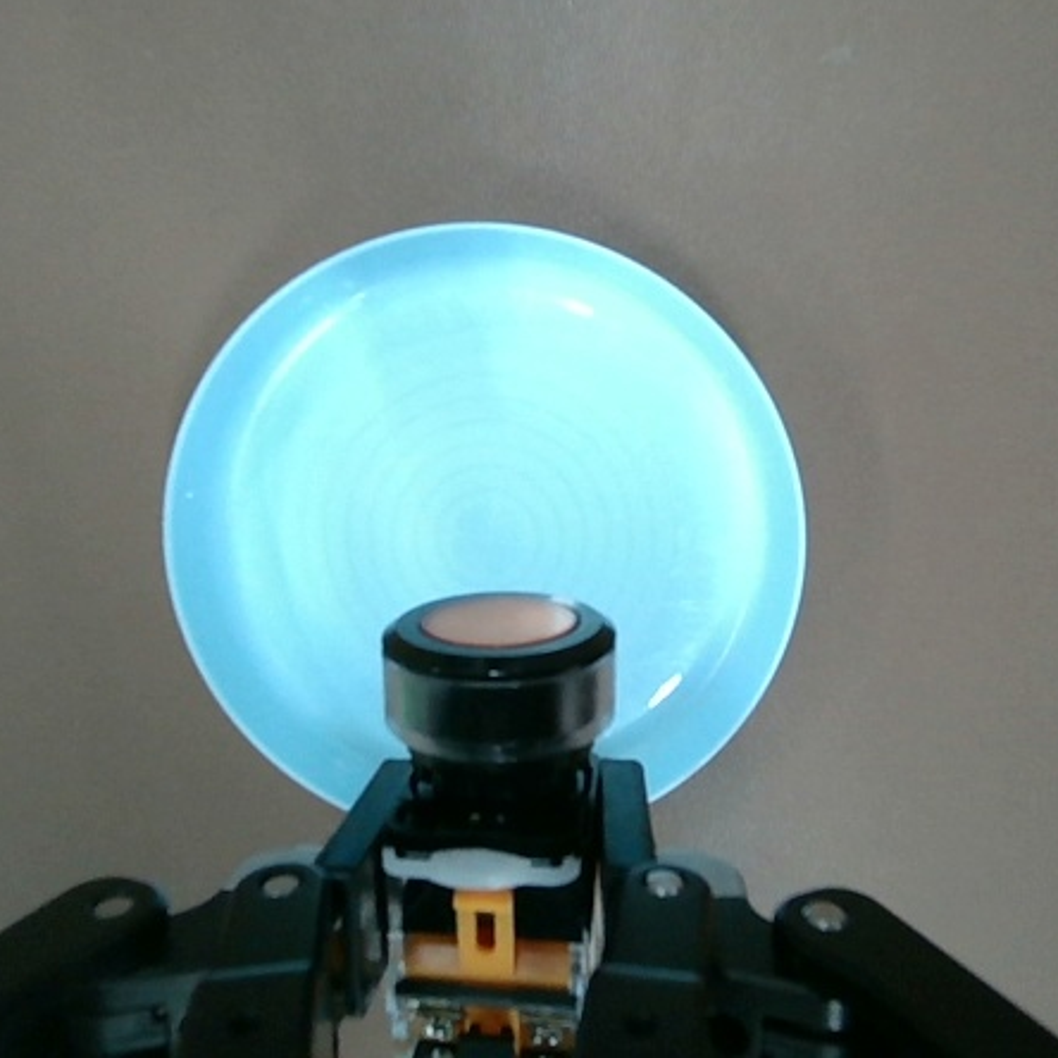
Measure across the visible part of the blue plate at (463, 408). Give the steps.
True span ≈ 18.6 cm
Edge pixels: (164, 522), (802, 503)
Span in pixels = √((802 − 164)² + (522 − 503)²) = 638 px
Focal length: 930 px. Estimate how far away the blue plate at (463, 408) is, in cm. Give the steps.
Depth = focal length × true span ÷ span in pixels = 930 × 18.6 ÷ 638 = 27.1 cm
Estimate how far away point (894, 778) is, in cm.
30.5
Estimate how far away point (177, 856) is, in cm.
30.9
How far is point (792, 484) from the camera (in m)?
0.268
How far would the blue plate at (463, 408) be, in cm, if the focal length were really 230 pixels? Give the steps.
Depth = focal length × true span ÷ span in pixels = 230 × 18.6 ÷ 638 = 6.7 cm
